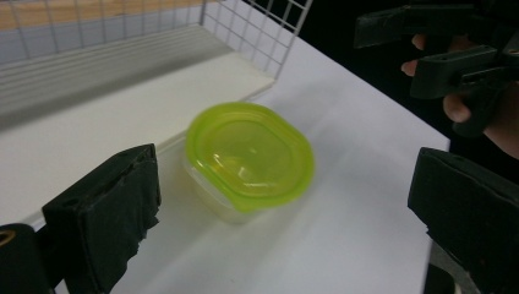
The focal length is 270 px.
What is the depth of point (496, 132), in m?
0.220
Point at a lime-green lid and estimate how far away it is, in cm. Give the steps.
Pixel: (249, 151)
Endpoints: (207, 110), (294, 198)
Size in the image = sqrt((294 - 207)^2 + (198 - 110)^2) = 124 px
Real size: about 10.1 cm
Distance from the camera = focal length * real size / size in the image = 270 * 10.1 / 124 = 22.0 cm
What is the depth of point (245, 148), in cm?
21.6
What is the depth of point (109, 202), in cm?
6.4
